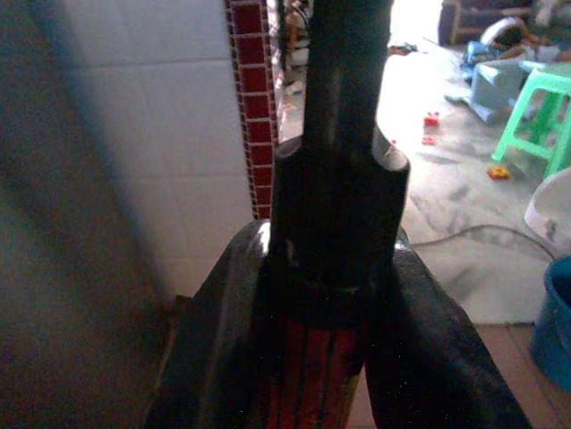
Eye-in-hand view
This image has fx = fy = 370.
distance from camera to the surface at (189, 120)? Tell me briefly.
Depth: 71.8 centimetres.

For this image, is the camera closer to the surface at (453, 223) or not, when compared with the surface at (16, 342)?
no

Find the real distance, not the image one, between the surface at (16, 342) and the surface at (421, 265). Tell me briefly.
Looks like 61.6 centimetres.

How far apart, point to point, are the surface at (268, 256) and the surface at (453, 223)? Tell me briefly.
Estimated: 144.7 centimetres.

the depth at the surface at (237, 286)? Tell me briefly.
Estimated at 6.5 centimetres.

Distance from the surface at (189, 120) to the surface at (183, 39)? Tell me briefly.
It comes to 14.7 centimetres.

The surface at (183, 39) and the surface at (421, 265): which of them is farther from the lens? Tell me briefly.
The surface at (183, 39) lies farther out.

